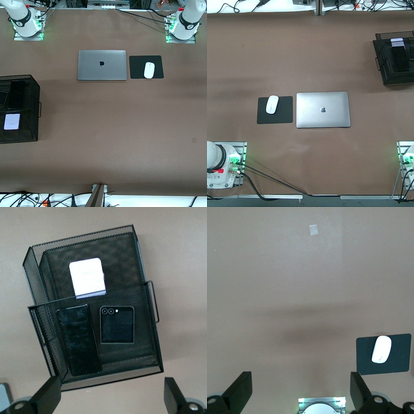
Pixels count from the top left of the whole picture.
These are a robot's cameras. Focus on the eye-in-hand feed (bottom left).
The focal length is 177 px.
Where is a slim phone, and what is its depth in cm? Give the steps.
Pixel: (77, 339)
Opposite edges: (63, 343), (94, 337)
Apparent span = sqrt((94 - 63)**2 + (343 - 337)**2) = 32 px
Actual span ~ 6.8 cm
Depth = focal length * actual span / apparent span = 177 * 6.8 / 32 = 37.6 cm
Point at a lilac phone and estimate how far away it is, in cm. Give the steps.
Pixel: (87, 276)
Opposite edges: (72, 279), (103, 273)
Apparent span = sqrt((103 - 72)**2 + (279 - 273)**2) = 32 px
Actual span ~ 7.5 cm
Depth = focal length * actual span / apparent span = 177 * 7.5 / 32 = 41.5 cm
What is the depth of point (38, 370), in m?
0.542
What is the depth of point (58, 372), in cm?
40.9
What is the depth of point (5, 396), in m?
0.548
